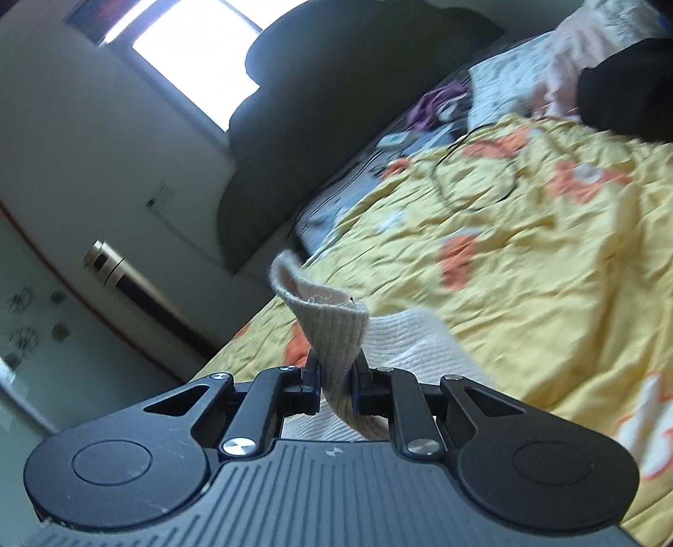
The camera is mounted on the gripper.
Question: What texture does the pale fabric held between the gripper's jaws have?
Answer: ribbed knit

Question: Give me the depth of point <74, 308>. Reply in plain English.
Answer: About 129.4 cm from the camera.

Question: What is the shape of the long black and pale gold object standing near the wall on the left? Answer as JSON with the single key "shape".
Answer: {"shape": "cylinder"}

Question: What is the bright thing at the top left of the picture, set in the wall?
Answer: a window

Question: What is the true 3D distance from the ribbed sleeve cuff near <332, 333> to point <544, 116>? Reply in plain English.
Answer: Straight line: 52.8 cm.

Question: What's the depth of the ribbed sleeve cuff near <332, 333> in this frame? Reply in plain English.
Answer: 10.4 cm, roughly.

